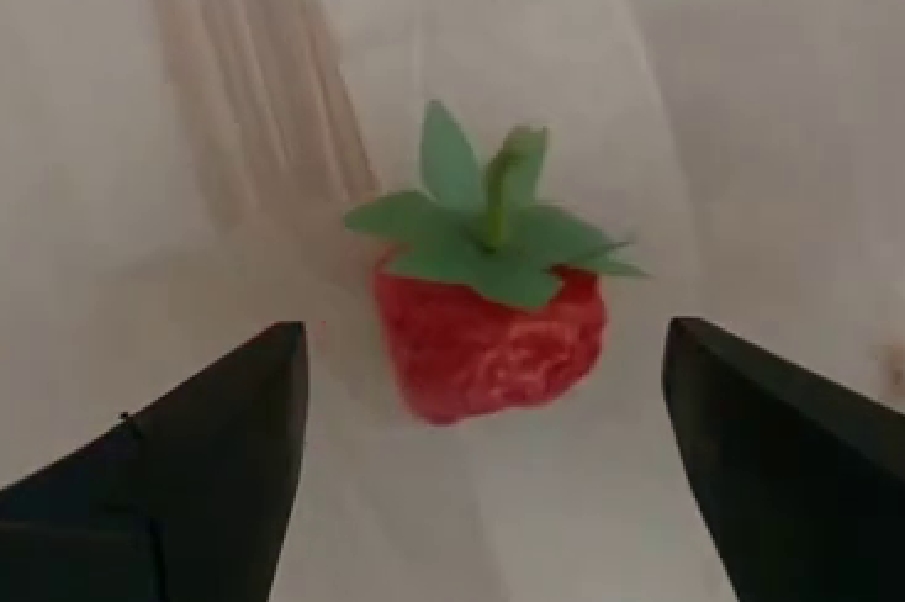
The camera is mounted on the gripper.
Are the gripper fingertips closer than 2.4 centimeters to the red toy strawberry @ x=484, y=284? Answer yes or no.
Yes
